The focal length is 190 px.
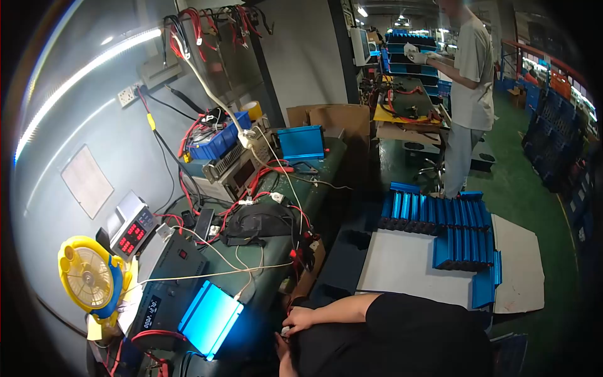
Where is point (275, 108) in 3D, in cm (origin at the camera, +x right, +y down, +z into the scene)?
(-31.0, -71.3, 158.3)

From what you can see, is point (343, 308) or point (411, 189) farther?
point (411, 189)

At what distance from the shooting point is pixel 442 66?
649 mm

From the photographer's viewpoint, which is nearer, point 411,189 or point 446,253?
point 446,253

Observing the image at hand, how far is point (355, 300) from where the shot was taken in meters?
0.418

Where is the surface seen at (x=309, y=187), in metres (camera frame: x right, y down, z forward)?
(-0.004, -0.007, 0.834)

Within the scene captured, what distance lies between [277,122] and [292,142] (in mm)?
854

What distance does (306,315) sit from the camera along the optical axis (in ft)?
1.810

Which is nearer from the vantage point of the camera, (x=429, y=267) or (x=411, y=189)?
(x=429, y=267)

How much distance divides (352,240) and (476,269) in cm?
92.2

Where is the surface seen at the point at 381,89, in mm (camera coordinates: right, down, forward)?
(584, -824, 1358)

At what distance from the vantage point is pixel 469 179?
58.70 inches

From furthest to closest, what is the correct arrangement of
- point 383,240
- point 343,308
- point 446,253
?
point 383,240, point 446,253, point 343,308

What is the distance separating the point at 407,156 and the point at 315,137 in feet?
4.555

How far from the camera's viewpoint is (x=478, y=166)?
1612 mm

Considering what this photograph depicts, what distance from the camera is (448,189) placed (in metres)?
1.230

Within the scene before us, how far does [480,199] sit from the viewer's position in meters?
1.028

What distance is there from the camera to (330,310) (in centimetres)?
47.3

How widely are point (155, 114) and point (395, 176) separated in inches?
77.47

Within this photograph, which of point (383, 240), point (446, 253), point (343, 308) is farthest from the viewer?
point (383, 240)

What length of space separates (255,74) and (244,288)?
159.0cm

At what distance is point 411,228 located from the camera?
1.122m

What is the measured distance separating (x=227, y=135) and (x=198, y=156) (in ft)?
0.511
